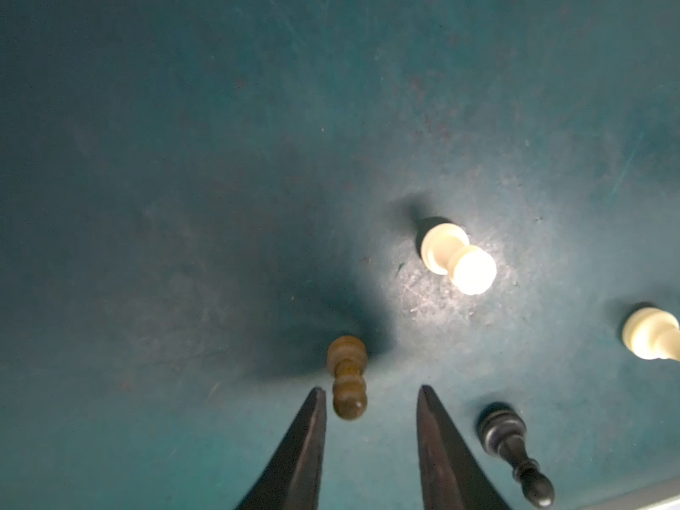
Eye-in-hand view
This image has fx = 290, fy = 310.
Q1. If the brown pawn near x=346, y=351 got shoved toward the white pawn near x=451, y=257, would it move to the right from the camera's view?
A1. Yes

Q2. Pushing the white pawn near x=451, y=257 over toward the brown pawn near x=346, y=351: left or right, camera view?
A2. Left

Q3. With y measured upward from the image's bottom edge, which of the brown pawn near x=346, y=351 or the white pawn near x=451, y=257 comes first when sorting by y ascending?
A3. The brown pawn

